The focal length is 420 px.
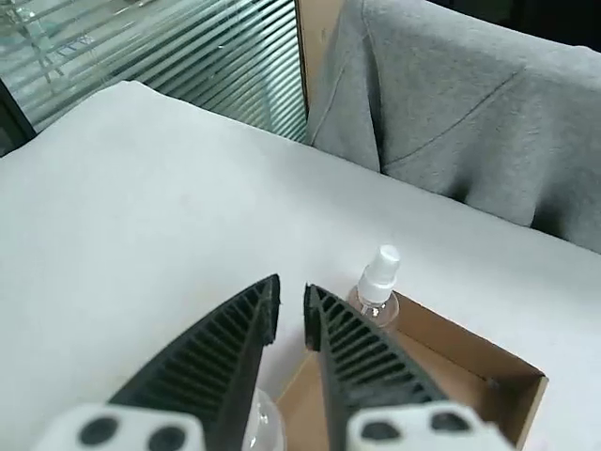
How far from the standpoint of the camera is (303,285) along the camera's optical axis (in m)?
0.407

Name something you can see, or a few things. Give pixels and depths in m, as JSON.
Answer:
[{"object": "box", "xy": [470, 370], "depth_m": 0.350}]

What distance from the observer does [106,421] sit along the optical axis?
0.241 ft

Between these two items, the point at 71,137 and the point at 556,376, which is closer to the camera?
the point at 556,376

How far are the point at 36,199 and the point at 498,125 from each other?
51.1cm

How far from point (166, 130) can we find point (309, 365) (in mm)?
371

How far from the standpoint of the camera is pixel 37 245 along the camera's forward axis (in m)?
0.456

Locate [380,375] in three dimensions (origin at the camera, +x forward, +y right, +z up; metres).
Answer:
(0.089, 0.015, -0.032)

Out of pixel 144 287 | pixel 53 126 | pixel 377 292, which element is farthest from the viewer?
pixel 53 126

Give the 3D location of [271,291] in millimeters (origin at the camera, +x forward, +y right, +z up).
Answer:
(127, -11, -20)

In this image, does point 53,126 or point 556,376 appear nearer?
point 556,376

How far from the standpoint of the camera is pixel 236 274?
0.418 meters

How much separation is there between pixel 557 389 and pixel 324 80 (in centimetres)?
37.4

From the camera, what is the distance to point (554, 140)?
384 mm

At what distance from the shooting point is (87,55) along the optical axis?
2.319 feet

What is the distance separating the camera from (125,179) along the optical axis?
20.07 inches

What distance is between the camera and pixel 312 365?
1.172 feet

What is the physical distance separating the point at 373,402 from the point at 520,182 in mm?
407
